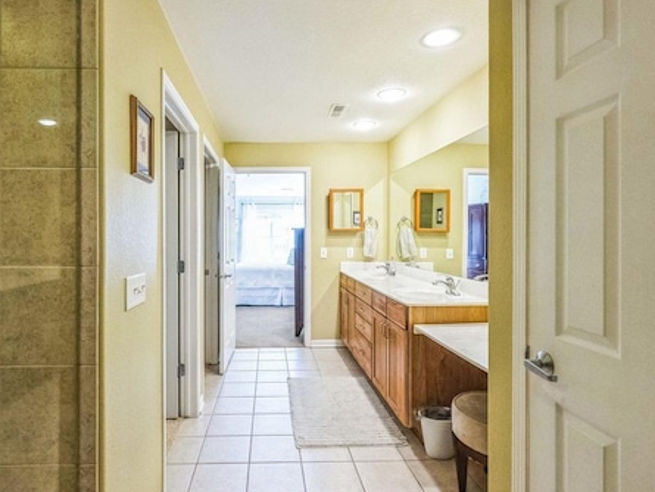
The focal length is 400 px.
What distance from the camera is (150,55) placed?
1.66m

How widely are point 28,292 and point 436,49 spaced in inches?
95.0

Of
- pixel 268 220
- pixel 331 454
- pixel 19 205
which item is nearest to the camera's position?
pixel 19 205

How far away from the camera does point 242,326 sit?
5708mm

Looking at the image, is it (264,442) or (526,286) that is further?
(264,442)

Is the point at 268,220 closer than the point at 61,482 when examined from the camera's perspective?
No

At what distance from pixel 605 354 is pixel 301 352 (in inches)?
145

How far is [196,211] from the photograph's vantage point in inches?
109

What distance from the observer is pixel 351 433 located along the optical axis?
258 cm

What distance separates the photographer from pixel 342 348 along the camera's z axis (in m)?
4.61

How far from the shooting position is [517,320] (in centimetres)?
131

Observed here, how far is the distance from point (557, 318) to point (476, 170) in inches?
81.1

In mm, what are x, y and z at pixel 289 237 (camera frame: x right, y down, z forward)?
(-1014, -189, 10083)

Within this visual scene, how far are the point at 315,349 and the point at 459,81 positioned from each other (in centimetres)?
299

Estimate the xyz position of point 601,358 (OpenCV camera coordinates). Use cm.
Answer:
(63, 26, 101)

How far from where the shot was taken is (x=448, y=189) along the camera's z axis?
344 cm

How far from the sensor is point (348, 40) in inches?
91.1

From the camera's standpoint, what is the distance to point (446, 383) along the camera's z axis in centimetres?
251

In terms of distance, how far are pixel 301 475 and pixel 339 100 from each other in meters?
2.67

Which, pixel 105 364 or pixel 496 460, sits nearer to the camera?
pixel 105 364

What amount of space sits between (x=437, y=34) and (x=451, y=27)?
0.28ft

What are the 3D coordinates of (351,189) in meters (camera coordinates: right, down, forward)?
(0.24, -0.63, 4.65)

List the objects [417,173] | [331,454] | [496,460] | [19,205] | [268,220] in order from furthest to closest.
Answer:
[268,220] → [417,173] → [331,454] → [496,460] → [19,205]
